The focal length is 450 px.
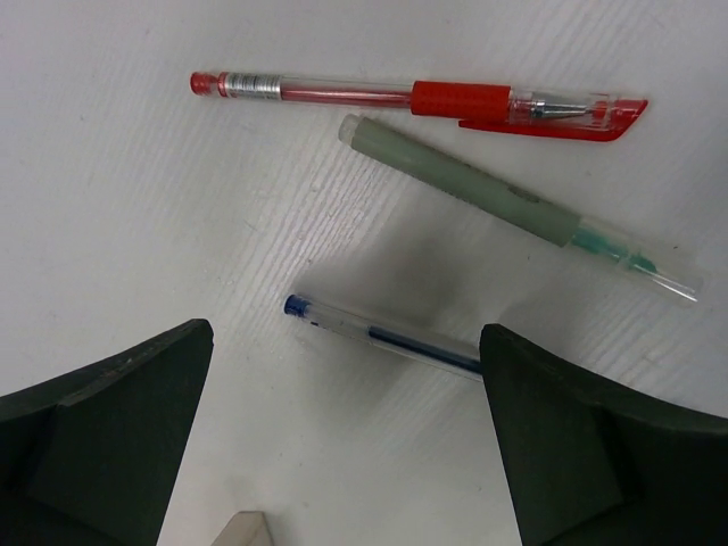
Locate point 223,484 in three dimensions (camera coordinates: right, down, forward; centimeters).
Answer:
(-6.5, 9.7, 21.0)

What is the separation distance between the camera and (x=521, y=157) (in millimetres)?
139

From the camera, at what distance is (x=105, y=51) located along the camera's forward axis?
0.177 meters

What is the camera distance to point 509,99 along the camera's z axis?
131 mm

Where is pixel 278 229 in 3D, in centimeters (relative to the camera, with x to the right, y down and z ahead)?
(-3.1, -2.0, 17.1)

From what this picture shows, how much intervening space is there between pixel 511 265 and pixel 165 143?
141mm

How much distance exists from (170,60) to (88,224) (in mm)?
84

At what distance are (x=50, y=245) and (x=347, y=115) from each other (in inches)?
6.29

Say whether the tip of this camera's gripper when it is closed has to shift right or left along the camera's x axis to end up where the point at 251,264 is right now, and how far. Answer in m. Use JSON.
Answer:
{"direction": "left", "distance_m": 0.038}

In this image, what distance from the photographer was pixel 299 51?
0.502ft

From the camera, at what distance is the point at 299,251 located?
0.170 m

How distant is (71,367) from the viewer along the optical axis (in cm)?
22.5

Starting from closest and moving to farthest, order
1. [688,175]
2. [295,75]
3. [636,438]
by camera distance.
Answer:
[636,438], [688,175], [295,75]

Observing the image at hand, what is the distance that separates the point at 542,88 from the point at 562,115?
1.2 centimetres

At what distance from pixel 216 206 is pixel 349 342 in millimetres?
76

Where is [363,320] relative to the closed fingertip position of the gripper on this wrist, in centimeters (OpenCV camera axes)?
(0.7, -0.2, 1.9)

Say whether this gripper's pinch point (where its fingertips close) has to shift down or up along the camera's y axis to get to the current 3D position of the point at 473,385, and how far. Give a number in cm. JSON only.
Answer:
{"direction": "down", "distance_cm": 2.1}

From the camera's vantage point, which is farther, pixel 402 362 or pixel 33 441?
pixel 402 362

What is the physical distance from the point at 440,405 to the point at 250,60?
0.144m

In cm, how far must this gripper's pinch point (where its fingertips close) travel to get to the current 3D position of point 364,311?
2.0

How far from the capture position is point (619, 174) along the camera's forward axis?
0.132m

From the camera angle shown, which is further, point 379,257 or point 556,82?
point 379,257

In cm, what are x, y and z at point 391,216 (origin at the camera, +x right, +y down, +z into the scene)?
(1.1, -2.2, 15.6)

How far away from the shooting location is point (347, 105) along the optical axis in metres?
0.151

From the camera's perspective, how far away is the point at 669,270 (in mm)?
133

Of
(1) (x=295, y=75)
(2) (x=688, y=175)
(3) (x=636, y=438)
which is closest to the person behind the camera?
(3) (x=636, y=438)
